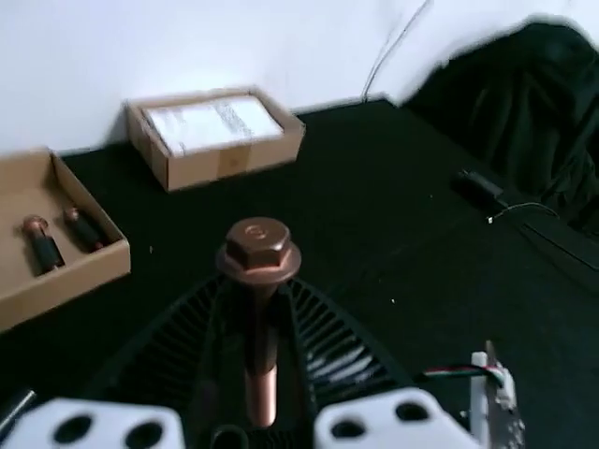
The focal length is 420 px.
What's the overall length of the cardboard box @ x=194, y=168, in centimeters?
18.8
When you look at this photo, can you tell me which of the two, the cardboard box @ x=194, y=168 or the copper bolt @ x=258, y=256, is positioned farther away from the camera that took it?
cardboard box
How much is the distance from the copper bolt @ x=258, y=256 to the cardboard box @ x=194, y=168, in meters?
0.341
